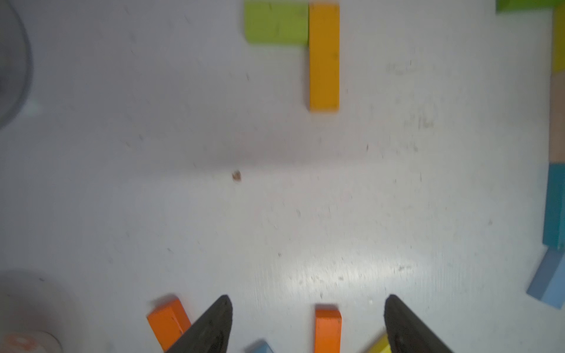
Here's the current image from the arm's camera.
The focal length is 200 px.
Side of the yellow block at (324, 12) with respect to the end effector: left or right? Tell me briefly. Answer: Right for the yellow block at (324, 12).
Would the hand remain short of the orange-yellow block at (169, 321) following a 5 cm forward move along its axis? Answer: yes
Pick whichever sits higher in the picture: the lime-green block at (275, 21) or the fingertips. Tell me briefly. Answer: The lime-green block at (275, 21) is higher in the picture.
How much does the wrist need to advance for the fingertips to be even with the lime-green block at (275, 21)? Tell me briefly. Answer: 17.2 cm from the fingertips.
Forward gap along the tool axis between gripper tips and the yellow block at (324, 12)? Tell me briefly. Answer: About 17.4 cm along the axis.
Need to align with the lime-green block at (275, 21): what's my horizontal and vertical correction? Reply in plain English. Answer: 2.1 cm left and 13.5 cm up to line up with the lime-green block at (275, 21).
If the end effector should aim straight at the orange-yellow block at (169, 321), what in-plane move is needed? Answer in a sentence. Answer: Move 13.9 cm left and 12.9 cm down.
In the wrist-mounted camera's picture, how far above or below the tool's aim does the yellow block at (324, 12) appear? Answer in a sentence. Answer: Nudge it 14.1 cm up.
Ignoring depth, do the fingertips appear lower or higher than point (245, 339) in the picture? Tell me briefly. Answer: In the picture, the fingertips appear higher than point (245, 339).
